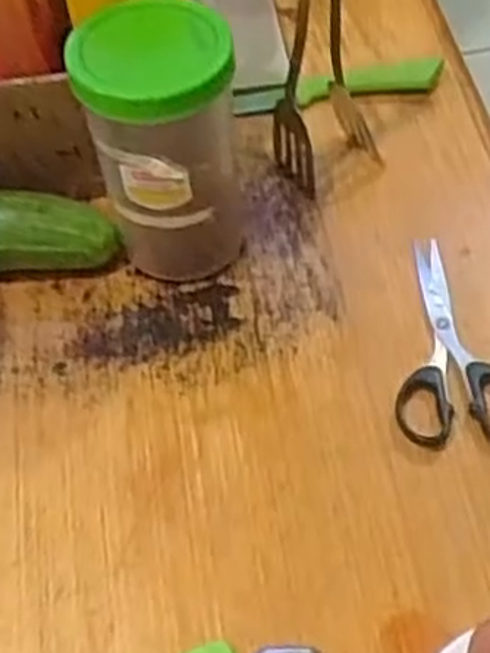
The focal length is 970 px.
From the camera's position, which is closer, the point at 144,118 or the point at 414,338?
the point at 144,118

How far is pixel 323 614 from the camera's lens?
1.599 feet

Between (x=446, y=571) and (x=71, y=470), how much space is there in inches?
8.50

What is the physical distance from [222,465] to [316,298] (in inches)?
5.27

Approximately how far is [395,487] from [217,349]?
0.142 metres

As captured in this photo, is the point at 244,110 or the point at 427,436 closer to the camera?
the point at 427,436

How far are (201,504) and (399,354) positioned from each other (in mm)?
152

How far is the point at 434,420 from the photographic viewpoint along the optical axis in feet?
1.795

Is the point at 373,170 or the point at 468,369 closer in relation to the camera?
the point at 468,369

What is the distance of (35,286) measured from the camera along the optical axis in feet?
2.103

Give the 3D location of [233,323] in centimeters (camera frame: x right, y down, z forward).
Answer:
(-0.6, -0.1, 61.0)

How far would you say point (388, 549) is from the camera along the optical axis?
50.6cm

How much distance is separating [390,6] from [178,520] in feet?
1.628

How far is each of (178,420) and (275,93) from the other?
0.963 ft

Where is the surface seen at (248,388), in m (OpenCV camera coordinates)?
(0.003, 0.037, 0.577)

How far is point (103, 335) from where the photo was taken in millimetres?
615

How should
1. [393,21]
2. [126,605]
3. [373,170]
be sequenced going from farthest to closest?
[393,21]
[373,170]
[126,605]

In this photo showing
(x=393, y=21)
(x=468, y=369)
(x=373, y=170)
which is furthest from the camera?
(x=393, y=21)

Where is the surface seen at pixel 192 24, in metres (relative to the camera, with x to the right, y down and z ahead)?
(-0.028, -0.167, 0.553)

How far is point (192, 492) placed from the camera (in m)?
0.538

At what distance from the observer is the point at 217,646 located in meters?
0.471

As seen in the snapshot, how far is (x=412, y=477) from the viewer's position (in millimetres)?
530

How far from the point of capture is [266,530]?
519 millimetres
